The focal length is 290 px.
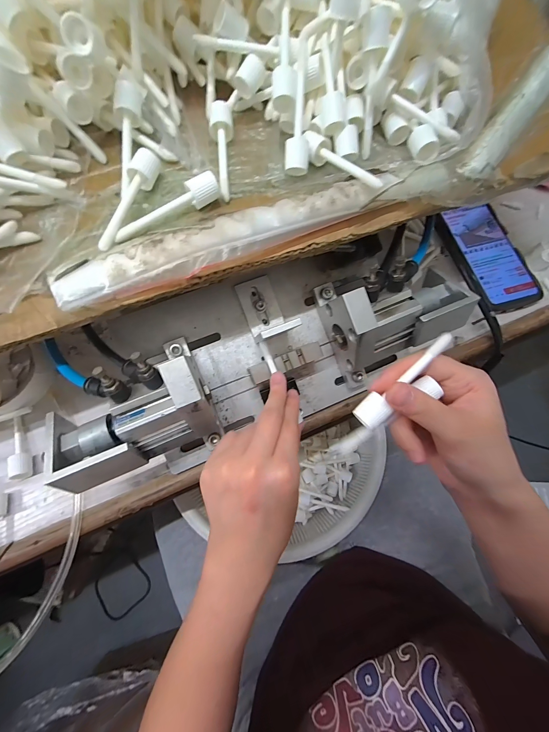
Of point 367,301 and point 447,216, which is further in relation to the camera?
point 447,216

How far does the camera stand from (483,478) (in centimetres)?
19.0

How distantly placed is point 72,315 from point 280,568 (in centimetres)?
41.5

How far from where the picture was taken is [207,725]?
7.95 inches

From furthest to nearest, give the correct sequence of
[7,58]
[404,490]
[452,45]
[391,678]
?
1. [404,490]
2. [391,678]
3. [452,45]
4. [7,58]

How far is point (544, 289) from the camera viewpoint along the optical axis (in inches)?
14.96

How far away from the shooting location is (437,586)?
35.1 cm

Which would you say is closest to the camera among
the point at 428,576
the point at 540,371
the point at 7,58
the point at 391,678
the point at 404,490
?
the point at 7,58

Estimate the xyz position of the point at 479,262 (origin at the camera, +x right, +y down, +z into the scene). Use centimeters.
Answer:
(26.7, -13.5, 37.6)

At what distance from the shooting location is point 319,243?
8.70 inches

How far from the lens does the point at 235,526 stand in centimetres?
19.4

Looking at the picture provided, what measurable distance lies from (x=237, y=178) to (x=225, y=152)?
0.81 inches

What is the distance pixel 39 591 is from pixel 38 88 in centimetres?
106.3

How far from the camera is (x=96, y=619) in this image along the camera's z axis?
2.699ft

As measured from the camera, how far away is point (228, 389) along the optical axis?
0.955ft

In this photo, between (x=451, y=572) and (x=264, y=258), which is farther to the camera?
(x=451, y=572)

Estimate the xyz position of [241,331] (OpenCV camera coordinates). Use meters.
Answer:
(-0.034, -0.035, 0.292)

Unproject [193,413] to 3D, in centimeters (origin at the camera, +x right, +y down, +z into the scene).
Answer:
(-6.4, 3.8, 22.9)

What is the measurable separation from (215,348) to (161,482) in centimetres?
14.3

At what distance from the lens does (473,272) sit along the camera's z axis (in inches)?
14.59

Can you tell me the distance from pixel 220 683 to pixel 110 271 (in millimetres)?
298

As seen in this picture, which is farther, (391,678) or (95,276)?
(391,678)

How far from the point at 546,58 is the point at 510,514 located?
0.386 meters
